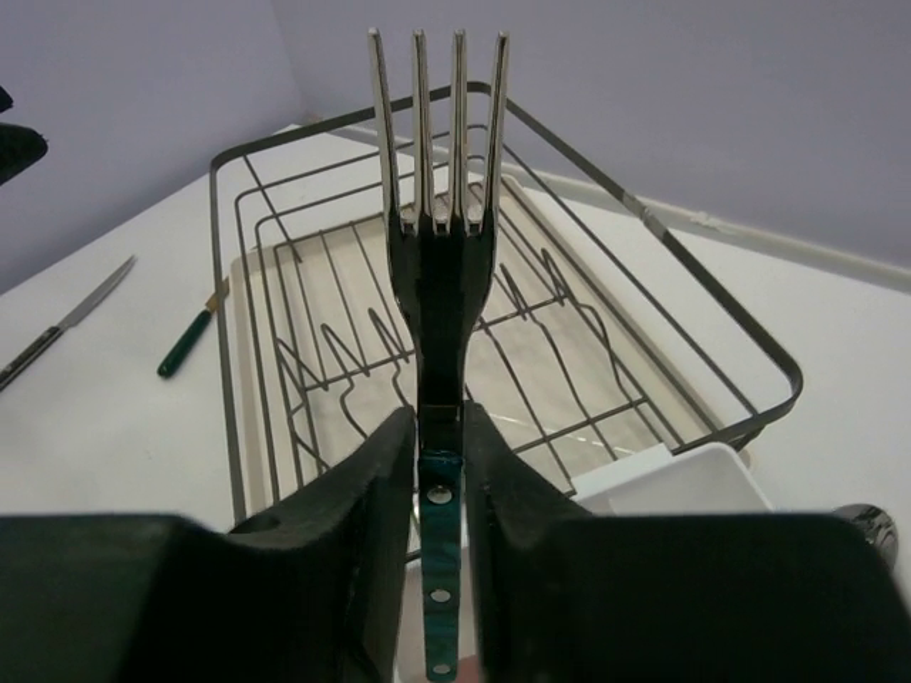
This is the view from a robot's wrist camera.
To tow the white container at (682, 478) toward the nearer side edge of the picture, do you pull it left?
no
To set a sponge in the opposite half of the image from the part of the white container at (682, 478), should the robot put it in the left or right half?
left
